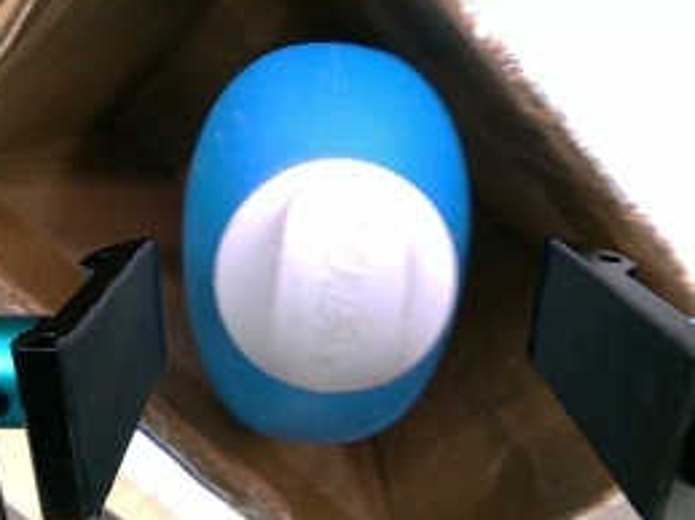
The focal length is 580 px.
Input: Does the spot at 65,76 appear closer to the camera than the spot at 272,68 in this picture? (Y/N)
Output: N
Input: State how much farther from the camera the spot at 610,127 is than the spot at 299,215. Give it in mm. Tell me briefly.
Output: About 203 mm further away.
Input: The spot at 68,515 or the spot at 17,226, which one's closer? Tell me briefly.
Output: The nearer one is the spot at 68,515.
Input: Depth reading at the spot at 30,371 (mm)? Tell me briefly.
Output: It's 65 mm away.
